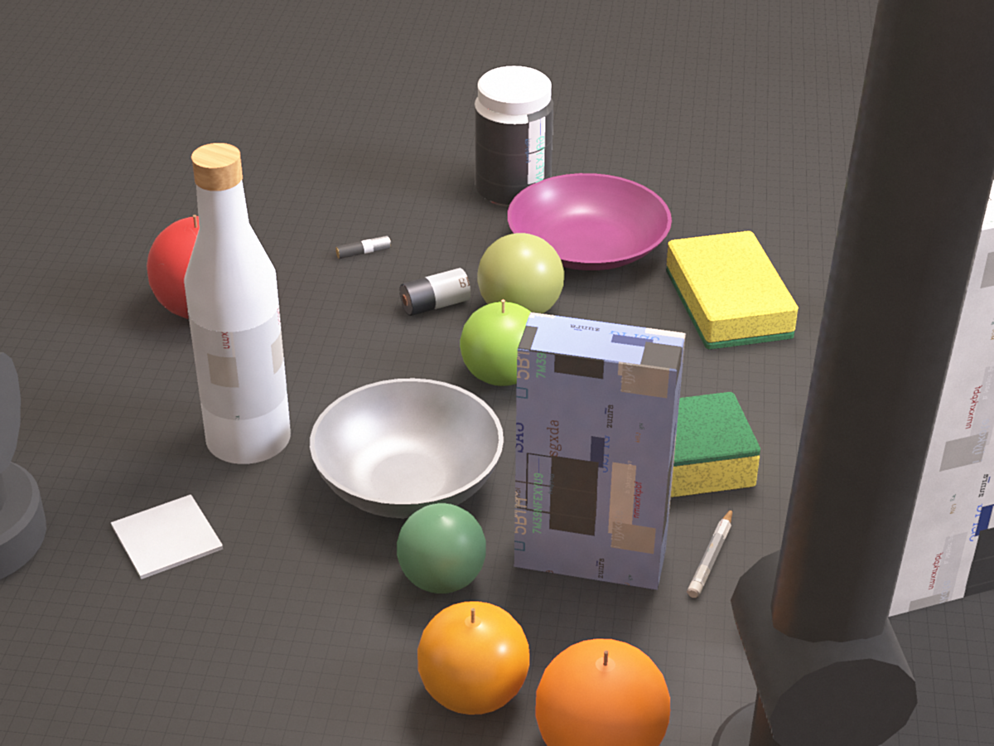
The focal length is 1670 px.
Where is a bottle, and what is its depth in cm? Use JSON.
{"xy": [234, 319], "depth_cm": 109.3}
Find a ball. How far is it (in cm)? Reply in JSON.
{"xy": [441, 548], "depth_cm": 103.5}
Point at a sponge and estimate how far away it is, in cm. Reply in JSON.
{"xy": [731, 290], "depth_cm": 128.4}
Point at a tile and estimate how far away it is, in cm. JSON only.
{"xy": [166, 536], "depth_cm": 110.7}
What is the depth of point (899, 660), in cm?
82.9
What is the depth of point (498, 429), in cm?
113.8
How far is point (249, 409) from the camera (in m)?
1.140
